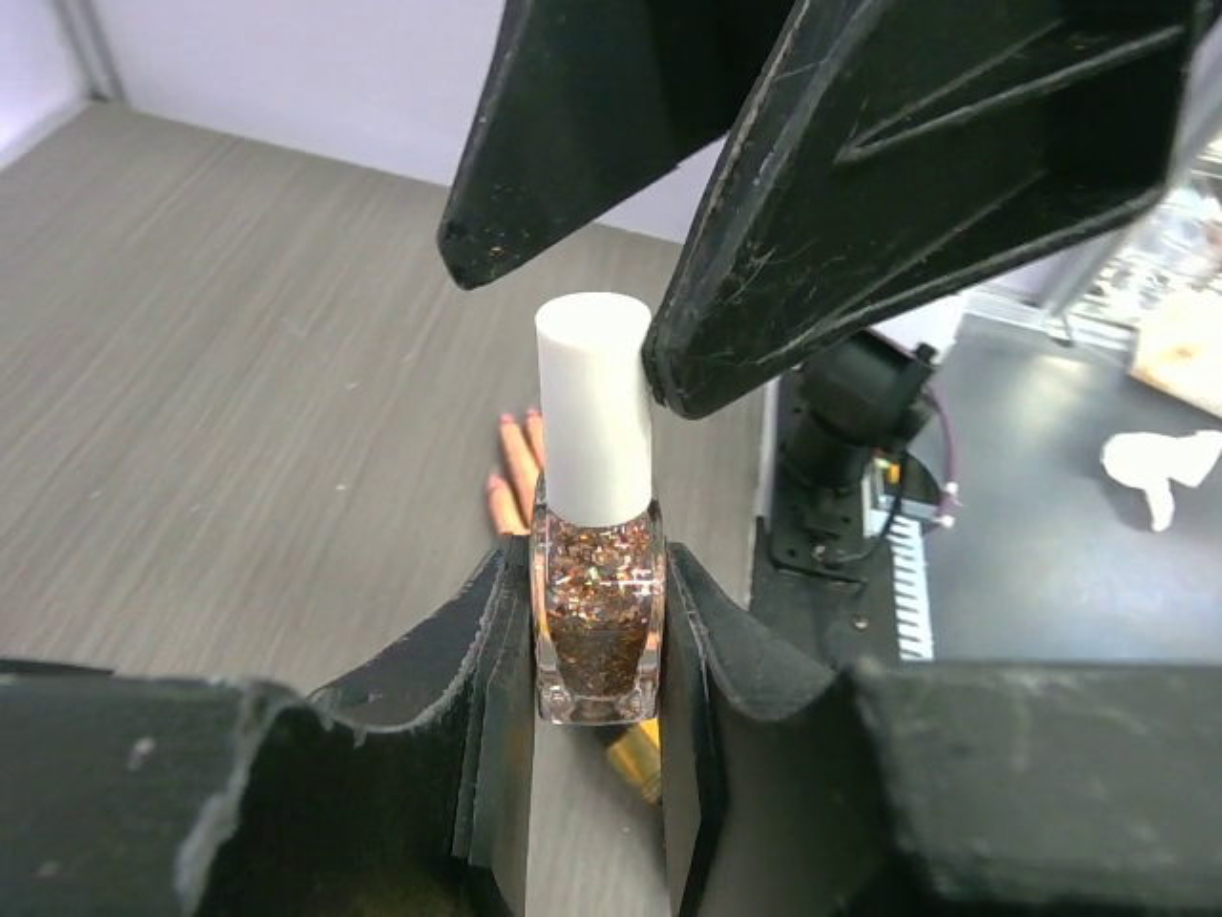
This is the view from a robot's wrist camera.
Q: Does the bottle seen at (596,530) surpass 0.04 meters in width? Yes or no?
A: no
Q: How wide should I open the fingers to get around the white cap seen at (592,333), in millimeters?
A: My estimate is 14 millimeters.
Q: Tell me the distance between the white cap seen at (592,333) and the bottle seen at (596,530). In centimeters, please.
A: Somewhere around 3.0 centimeters.
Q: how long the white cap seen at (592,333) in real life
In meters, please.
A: It measures roughly 0.033 meters.
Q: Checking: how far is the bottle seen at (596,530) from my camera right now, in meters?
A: About 0.110 meters.
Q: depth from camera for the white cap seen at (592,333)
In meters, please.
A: Around 0.094 meters.
